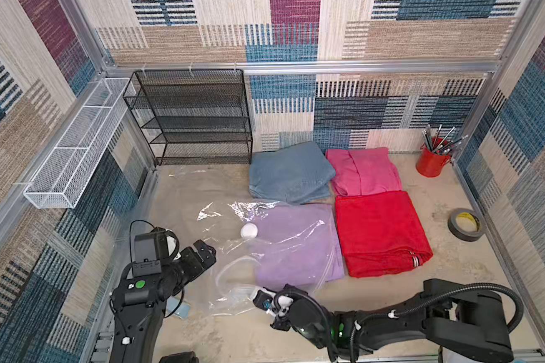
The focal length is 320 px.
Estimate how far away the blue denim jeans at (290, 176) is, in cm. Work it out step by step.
Edges: (249, 187), (331, 165)
Real span ~ 29.5 cm
Span in the image = sqrt((331 - 249)**2 + (187 - 165)**2) = 85 px
Depth = focal length * real span / span in the image = 320 * 29.5 / 85 = 111.1 cm
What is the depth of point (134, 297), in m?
0.520
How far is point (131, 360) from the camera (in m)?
0.453
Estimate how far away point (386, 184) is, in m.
1.066
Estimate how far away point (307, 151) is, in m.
1.153
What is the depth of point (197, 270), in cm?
69.9
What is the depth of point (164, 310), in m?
0.552
